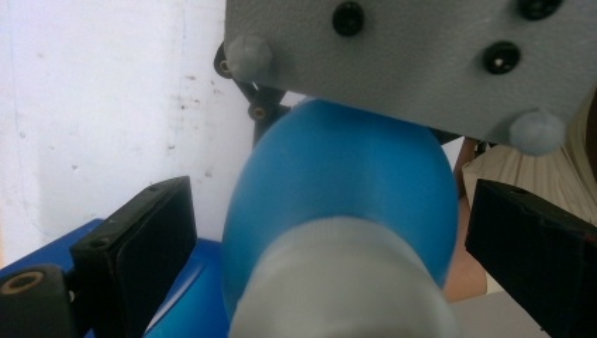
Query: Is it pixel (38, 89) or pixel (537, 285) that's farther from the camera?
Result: Pixel (38, 89).
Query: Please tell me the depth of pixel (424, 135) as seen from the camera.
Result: Approx. 9.9cm.
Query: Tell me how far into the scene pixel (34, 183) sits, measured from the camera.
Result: Approx. 35.5cm.
